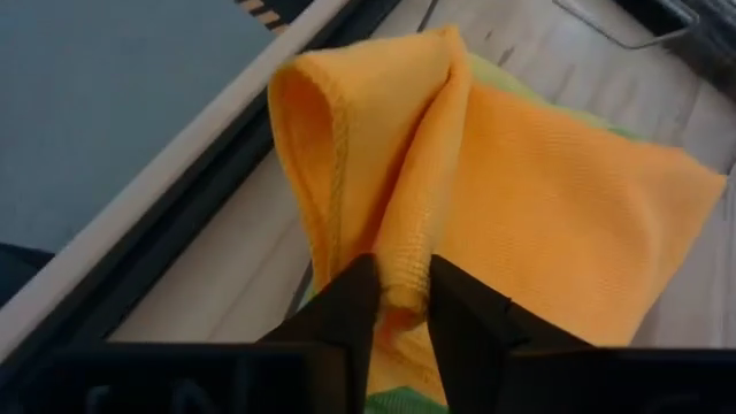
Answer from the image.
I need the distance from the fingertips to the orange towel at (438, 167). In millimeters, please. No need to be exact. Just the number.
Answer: 33
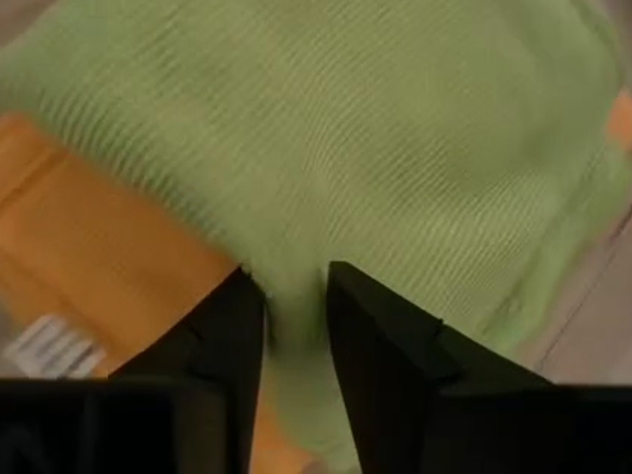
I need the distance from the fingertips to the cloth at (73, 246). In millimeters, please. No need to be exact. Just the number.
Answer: 64
